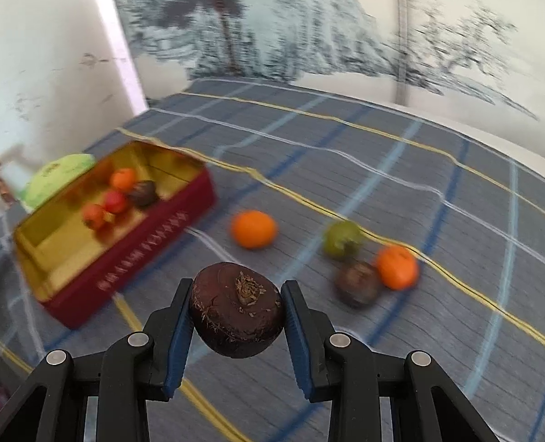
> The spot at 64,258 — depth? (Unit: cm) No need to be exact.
28 cm
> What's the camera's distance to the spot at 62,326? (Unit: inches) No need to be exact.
8 in
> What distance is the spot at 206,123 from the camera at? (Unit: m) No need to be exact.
0.50 m
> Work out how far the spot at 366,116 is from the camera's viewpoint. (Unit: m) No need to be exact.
0.48 m
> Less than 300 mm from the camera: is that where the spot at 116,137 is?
nope
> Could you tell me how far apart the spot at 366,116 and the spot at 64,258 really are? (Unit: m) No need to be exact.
0.54 m
